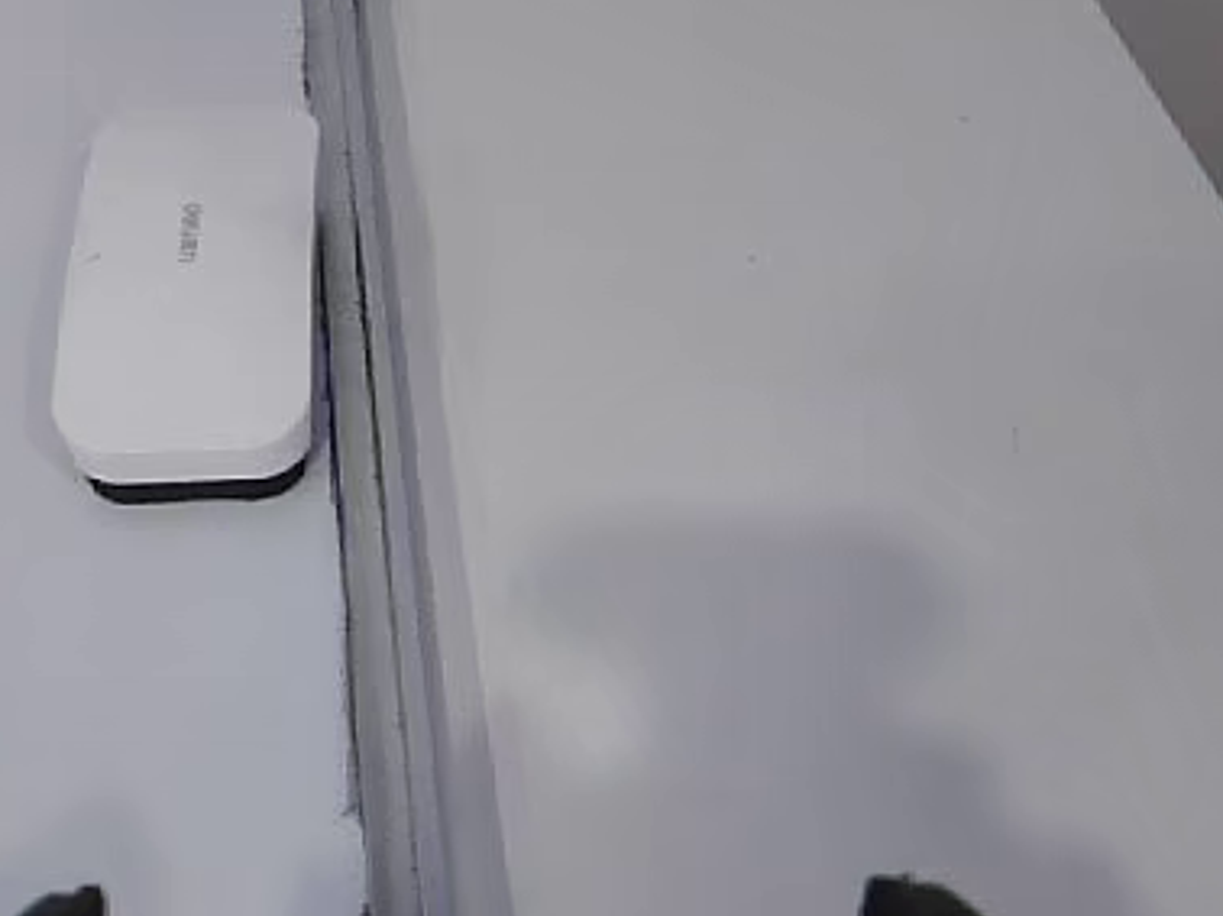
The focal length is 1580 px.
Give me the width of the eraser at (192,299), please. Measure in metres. 0.062 metres
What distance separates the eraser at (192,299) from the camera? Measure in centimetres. 39.0 centimetres
